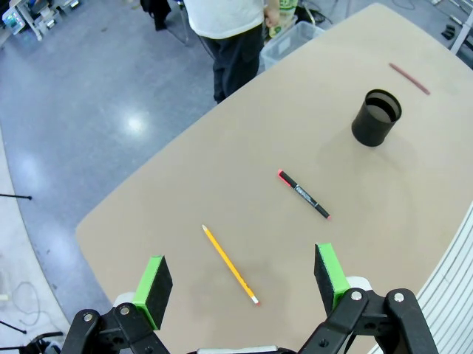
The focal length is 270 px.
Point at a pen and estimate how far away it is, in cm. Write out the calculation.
Location: (281, 173)
Edge pixels: (278, 171), (330, 219)
Apparent span = √((330 - 278)² + (219 - 171)²) = 71 px
Real span ≈ 14.0 cm
Distance from the camera = focal length · real span / apparent span = 270 · 14.0 / 71 = 53.2 cm
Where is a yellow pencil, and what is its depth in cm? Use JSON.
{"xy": [224, 256], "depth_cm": 48.4}
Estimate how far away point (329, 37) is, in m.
0.660
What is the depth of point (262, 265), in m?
0.476
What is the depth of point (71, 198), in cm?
161.7
